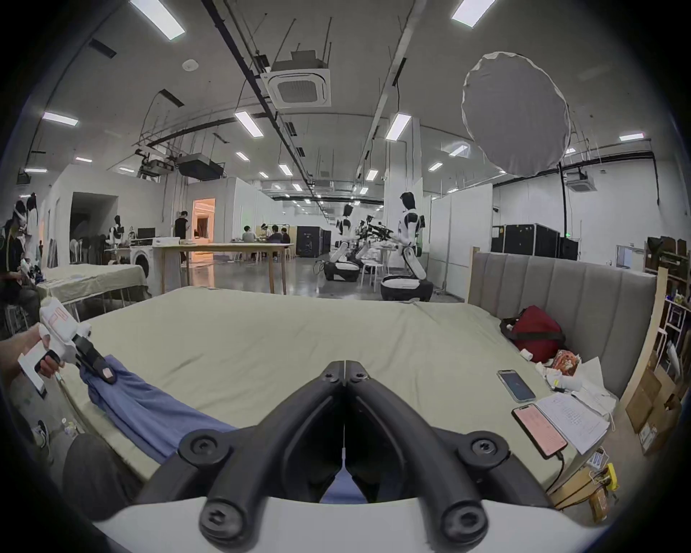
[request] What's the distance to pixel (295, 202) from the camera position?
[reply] 769.2 cm
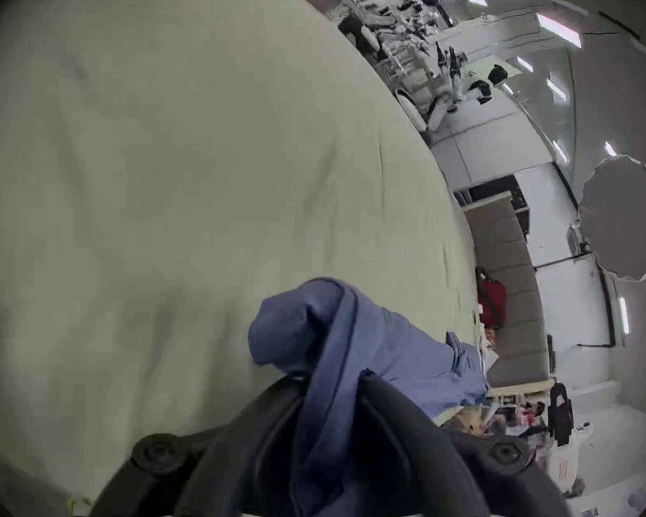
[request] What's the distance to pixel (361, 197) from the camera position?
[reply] 30.0 cm
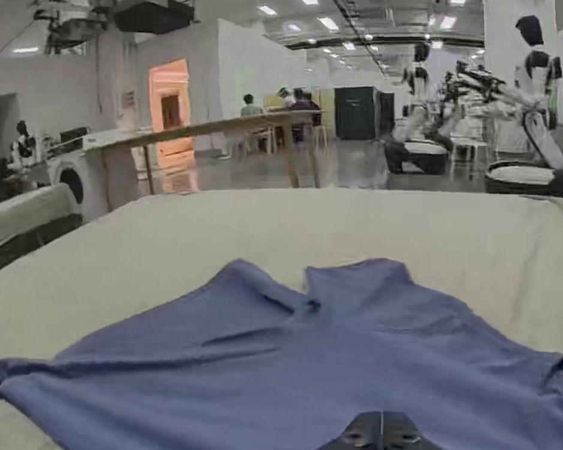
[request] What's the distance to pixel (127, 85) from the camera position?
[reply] 723.5 cm
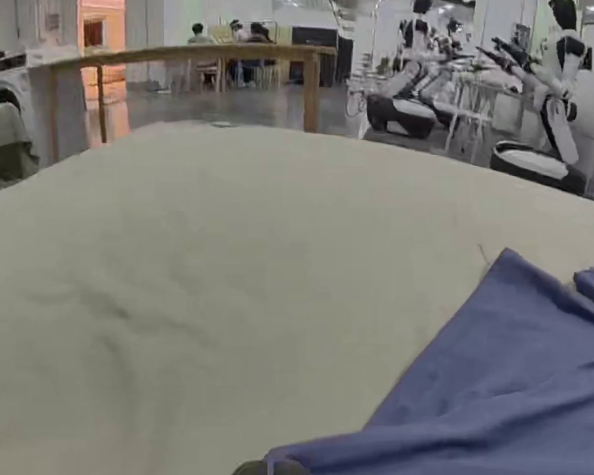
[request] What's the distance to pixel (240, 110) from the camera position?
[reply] 489.9 cm
